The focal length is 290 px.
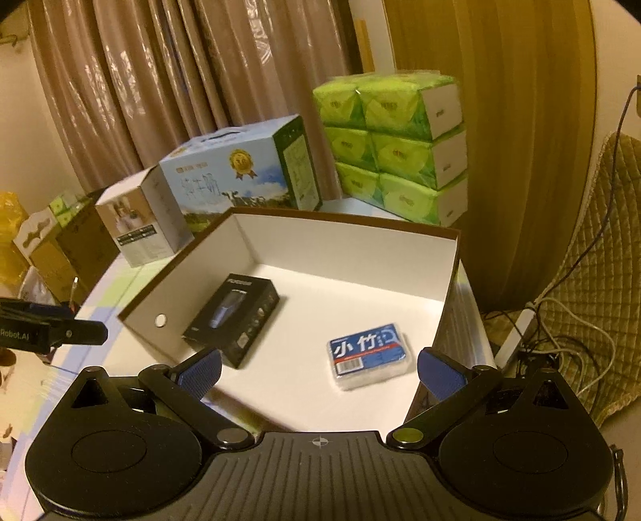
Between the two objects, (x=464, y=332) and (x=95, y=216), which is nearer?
(x=464, y=332)

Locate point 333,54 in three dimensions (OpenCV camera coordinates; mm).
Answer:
(58, -953, 1025)

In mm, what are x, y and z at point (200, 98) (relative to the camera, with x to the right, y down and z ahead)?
(-554, -828, 1132)

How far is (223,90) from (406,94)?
1170 millimetres

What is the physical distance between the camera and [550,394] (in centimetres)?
6.4

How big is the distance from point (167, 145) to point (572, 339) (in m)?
1.84

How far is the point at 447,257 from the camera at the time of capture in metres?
0.32

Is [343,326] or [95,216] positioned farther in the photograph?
[95,216]

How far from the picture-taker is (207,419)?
6.3cm

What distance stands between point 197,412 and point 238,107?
143.2cm

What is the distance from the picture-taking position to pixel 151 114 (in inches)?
46.76

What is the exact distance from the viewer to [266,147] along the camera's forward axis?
43.6 cm

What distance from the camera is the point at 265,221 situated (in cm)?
43.2

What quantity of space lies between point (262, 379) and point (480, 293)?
69.4cm

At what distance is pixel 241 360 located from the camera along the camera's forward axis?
0.37m

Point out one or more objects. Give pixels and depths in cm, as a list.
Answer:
- curtain (160,80): 106.2 cm

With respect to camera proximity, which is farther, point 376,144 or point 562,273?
point 562,273

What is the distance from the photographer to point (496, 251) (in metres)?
0.69
